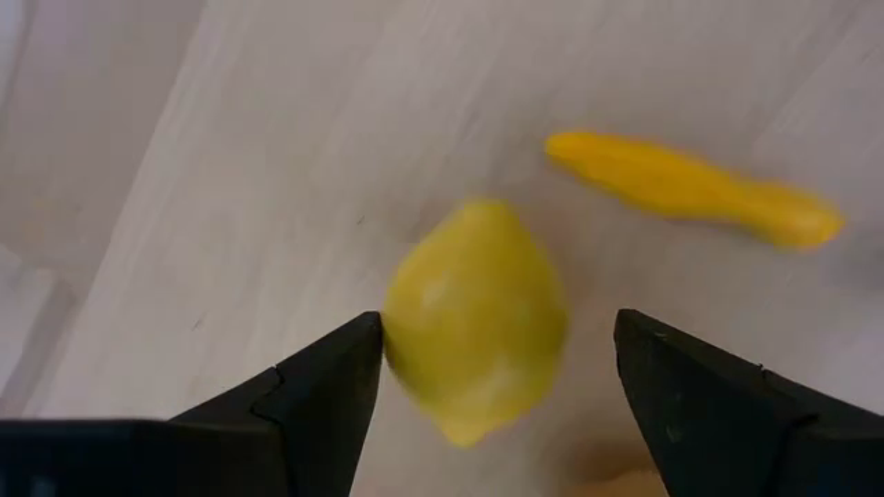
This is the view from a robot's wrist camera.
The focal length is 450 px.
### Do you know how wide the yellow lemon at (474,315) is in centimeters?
4.5

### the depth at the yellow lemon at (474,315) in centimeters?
9.7

